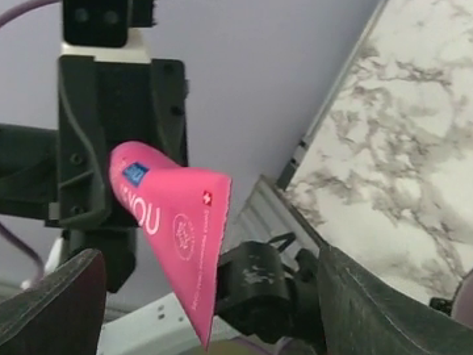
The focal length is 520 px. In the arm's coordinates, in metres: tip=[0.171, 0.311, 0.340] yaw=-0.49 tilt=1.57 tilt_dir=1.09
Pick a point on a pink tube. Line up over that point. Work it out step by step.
Pink tube: at (179, 204)
Spot straight below the gripper: (211, 259)
Gap right in the image ≈ 0.007 m (measured parallel to the ground, though from here the point appears left of the landing spot)
Gap up in the image ≈ 0.010 m
Image right, in the arm's axes = (cos(yaw), sin(yaw)) = (cos(-0.49), sin(-0.49)) = (0.882, -0.471)
Image up, in the arm's axes = (-sin(yaw), cos(yaw)) = (0.471, 0.882)
Move = gap right * image right + gap up * image up = 0.007 * (0.882, -0.471) + 0.010 * (0.471, 0.882) = (0.011, 0.006) m
New position = tip + move = (0.171, 0.311) + (0.011, 0.006) = (0.182, 0.317) m
Distance to move = sqrt(0.011^2 + 0.006^2) = 0.013 m
Lined up before the move (within 0.02 m)? 0.013 < 0.02, so yes
